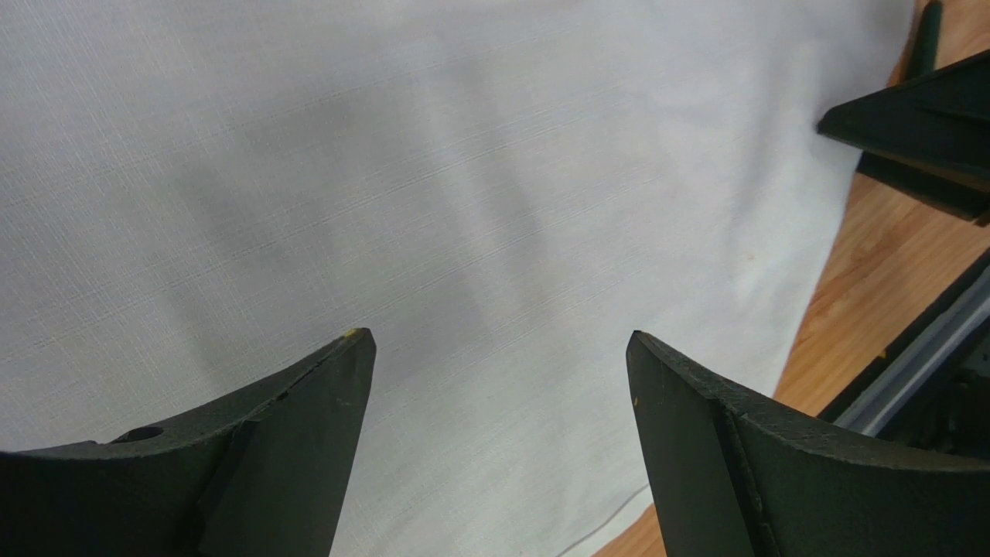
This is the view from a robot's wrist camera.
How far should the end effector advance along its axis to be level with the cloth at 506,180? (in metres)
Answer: About 0.082 m.
